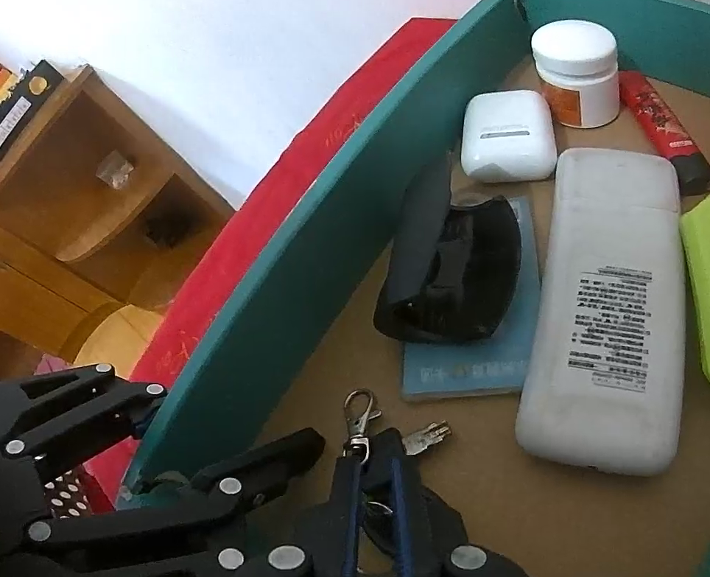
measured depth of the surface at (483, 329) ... 6.1 inches
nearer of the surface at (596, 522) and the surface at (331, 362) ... The surface at (596, 522)
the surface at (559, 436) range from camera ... 4.8 inches
